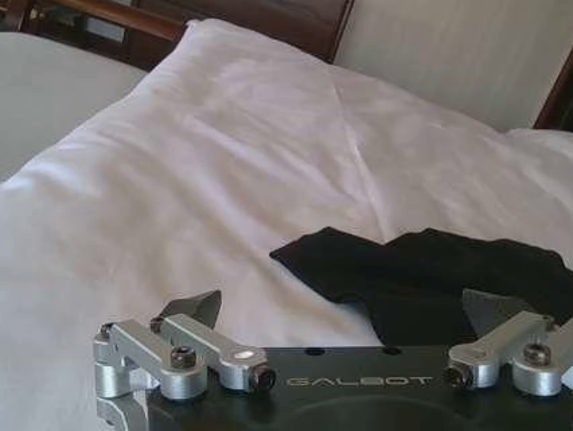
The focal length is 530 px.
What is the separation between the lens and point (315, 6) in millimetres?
2810

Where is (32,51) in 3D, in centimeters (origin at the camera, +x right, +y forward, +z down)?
(-59.4, 125.1, -38.4)

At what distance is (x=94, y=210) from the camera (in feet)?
1.154

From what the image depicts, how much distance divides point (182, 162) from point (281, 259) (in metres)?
0.159

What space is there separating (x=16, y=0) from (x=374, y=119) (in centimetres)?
108.8

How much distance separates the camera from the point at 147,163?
0.451 metres

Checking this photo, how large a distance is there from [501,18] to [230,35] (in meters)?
2.664

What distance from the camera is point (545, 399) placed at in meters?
0.123

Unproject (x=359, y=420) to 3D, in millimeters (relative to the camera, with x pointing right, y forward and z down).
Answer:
(16, 115, 43)

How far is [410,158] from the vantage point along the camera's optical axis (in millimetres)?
765

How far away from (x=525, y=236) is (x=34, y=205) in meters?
0.521

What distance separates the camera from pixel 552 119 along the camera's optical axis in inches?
135.26

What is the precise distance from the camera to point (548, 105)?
3428 mm

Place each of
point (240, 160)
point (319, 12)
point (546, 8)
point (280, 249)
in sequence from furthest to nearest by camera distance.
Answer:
point (546, 8) → point (319, 12) → point (240, 160) → point (280, 249)

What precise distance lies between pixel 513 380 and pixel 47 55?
1351 mm

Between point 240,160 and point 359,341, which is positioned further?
point 240,160

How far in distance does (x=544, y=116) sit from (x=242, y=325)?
145.07 inches

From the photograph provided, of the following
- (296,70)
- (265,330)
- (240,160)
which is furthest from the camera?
(296,70)

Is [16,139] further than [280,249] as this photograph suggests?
Yes

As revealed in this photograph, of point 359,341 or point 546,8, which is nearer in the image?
point 359,341

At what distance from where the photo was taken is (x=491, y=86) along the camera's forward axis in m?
3.466

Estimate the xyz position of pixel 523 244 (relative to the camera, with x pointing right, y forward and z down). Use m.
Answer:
(0.251, 0.552, 0.031)

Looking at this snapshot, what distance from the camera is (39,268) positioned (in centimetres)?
28.2
